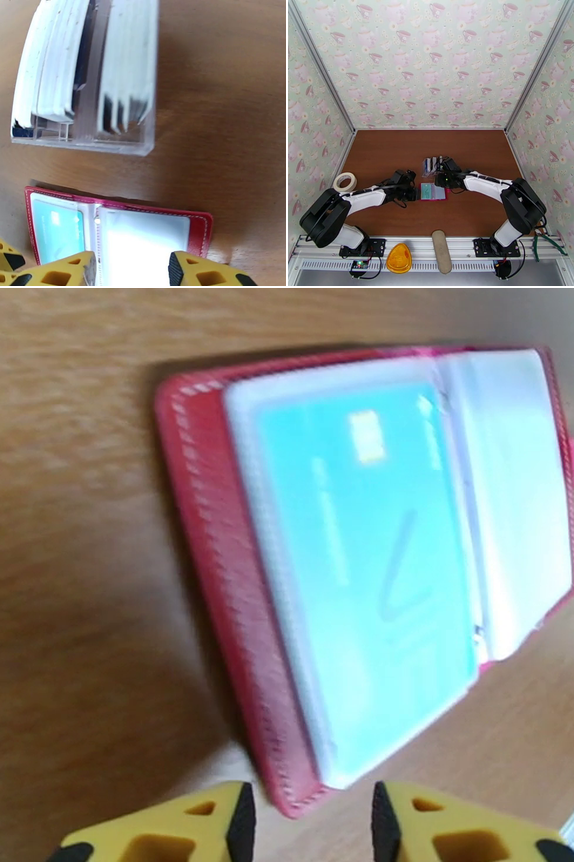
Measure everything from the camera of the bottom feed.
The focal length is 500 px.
**Question:** Looking down the gripper's axis, how far ahead of the tips is the turquoise card at pixel (365, 554) (millimetres)? Just the number.
**Answer:** 35

**Question:** Looking down the gripper's axis, how far ahead of the tips is the card holder at pixel (215, 530) (millimetres)? Just the number.
**Answer:** 22

**Question:** What lateral and vertical jog brings the TCP onto the line toward the card holder at pixel (215, 530) (millimetres)?
**Answer:** left: 21, then up: 47

